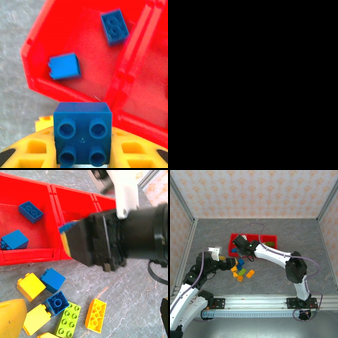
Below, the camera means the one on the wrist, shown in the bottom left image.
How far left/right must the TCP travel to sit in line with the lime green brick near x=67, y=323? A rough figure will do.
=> 5 cm left
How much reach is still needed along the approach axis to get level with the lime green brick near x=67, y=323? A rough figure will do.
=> Roughly 11 cm
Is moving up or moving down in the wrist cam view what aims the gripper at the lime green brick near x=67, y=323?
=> Down
